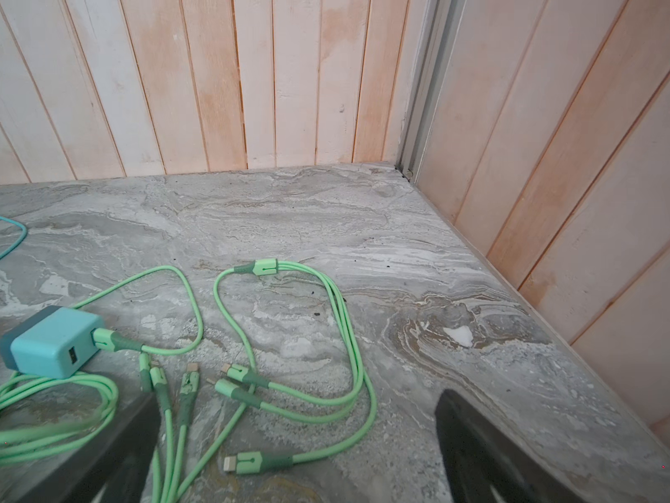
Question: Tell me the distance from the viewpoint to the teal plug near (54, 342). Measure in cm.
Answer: 15.9 centimeters

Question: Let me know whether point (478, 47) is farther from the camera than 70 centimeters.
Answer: No

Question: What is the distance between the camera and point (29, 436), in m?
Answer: 0.134 meters

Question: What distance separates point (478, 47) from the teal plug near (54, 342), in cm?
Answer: 51.1 centimeters

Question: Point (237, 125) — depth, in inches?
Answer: 16.9 inches

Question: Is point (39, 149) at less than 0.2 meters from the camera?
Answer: No

